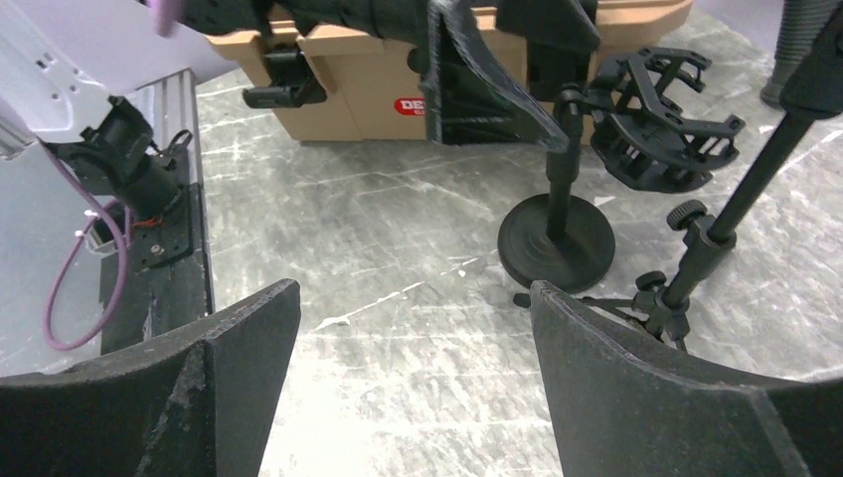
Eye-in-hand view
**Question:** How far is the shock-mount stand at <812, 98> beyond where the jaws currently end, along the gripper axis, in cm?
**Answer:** Around 5.3 cm to go.

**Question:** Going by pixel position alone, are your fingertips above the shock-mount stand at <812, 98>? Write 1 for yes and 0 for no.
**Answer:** 0.

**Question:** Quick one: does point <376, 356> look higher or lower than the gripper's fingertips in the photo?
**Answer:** Point <376, 356> is lower in the photo.

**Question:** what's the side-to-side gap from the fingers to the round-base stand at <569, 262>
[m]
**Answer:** For the round-base stand at <569, 262>: 0.135 m to the right.

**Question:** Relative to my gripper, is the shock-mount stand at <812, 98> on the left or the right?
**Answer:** Right, judging by the image.

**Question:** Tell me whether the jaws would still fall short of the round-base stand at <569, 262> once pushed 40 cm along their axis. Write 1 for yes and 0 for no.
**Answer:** 0

